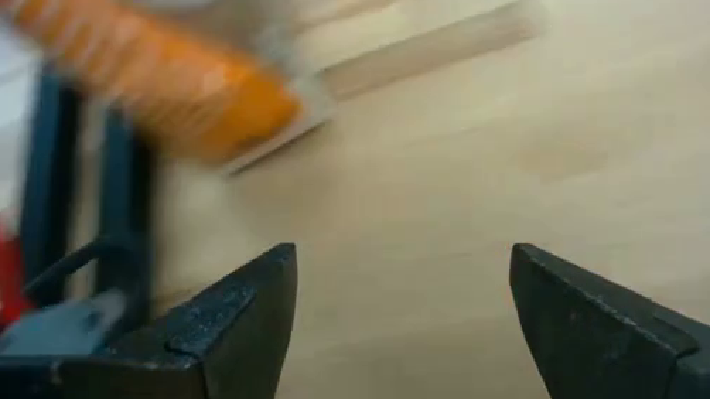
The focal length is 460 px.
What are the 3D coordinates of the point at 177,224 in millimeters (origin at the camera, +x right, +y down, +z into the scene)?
(-89, 12, 233)

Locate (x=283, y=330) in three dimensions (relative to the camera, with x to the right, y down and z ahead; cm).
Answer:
(-1.5, 2.7, 9.5)

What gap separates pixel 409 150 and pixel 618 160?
8.3cm

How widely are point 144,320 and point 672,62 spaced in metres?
0.251

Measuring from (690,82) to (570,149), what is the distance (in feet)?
0.167

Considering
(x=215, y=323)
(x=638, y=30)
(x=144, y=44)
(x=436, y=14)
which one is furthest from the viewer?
(x=436, y=14)

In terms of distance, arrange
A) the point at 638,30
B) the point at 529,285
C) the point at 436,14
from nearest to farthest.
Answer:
the point at 529,285 → the point at 638,30 → the point at 436,14

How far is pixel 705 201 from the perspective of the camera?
6.23 inches

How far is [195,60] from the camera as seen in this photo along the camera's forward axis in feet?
0.491

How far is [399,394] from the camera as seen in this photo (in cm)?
17.4

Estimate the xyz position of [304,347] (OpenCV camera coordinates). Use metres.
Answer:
(-0.021, 0.061, 0.192)

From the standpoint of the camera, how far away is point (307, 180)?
215 millimetres

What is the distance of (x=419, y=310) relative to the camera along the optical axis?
0.181 metres

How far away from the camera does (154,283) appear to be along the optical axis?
0.226 m

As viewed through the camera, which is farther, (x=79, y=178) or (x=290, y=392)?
(x=79, y=178)

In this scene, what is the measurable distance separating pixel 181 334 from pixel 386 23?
0.649 feet

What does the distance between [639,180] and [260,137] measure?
0.484 ft

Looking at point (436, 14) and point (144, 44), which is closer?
point (144, 44)

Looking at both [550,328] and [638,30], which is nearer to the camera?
[550,328]

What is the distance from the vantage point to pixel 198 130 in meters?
0.166

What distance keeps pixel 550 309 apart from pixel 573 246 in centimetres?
9.2

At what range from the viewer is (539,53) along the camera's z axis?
195 millimetres

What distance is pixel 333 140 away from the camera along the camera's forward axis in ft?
0.711
